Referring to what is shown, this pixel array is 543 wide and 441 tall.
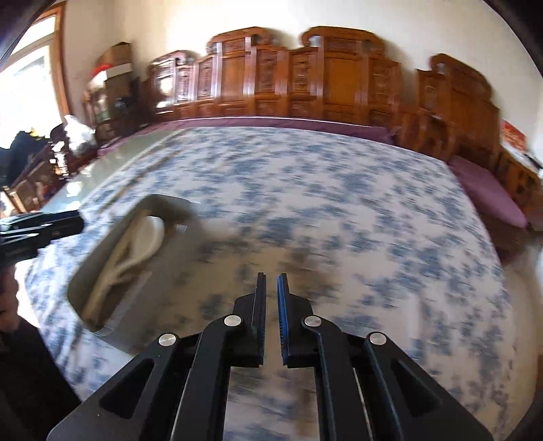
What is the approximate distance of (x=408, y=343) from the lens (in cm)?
16.0

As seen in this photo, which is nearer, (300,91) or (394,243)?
(394,243)

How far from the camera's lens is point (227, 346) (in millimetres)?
66

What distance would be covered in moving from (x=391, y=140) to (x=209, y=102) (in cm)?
123.6

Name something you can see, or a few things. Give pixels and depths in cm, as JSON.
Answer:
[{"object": "tray", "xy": [102, 271], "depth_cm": 21.8}]

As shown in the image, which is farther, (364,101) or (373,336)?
(364,101)

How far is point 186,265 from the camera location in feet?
0.81

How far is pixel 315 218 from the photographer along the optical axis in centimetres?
30.7

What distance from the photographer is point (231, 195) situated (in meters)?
0.36

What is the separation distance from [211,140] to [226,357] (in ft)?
2.08

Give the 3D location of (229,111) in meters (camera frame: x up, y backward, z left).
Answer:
(0.823, -1.277, 0.287)

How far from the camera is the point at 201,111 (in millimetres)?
1338

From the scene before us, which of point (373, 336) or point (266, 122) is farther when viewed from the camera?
point (266, 122)

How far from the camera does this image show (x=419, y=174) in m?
0.41

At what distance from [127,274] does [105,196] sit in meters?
0.33

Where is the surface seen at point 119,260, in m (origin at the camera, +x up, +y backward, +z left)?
(-0.043, -0.230, 0.207)

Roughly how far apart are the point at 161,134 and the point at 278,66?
85.1 centimetres

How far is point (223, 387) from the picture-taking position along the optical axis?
0.05 metres
